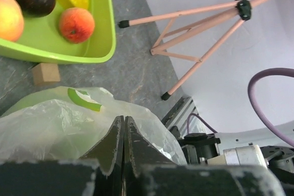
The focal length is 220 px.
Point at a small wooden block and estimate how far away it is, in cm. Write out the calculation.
Location: (46, 73)
Opposite edges: (33, 76), (59, 70)
Span in the image = √((59 - 33)² + (76 - 70)²) = 27 px
Physical span ≈ 4.0 cm
Distance = focal length · physical span / span in the image = 220 · 4.0 / 27 = 32.6 cm
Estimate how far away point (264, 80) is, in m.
0.691
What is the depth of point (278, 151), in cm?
29.4
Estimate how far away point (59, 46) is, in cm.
39.9
